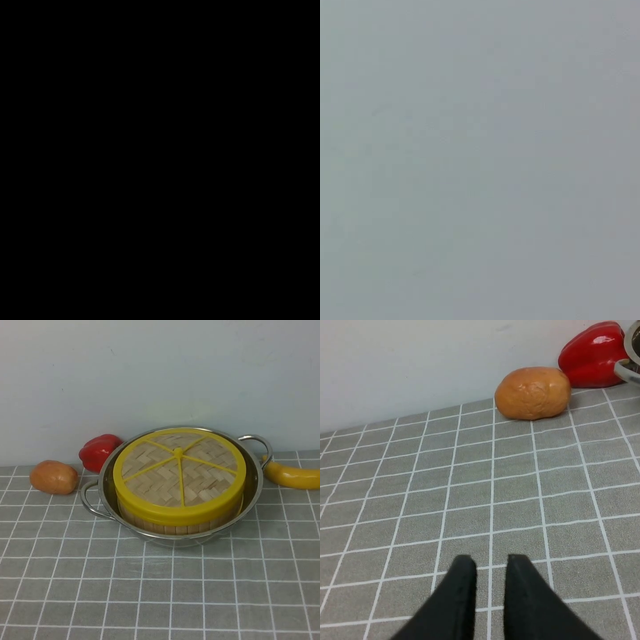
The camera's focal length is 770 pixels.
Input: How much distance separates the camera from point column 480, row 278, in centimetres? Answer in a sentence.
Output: The depth of point column 480, row 278 is 67 cm.
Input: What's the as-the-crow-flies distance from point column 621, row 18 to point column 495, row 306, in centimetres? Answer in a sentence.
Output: The actual distance between point column 621, row 18 and point column 495, row 306 is close to 26 cm.
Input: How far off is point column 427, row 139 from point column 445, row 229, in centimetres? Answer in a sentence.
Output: The distance from point column 445, row 229 to point column 427, row 139 is 8 cm.
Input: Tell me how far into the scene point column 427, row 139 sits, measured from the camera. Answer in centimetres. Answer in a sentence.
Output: Point column 427, row 139 is at a depth of 64 cm.
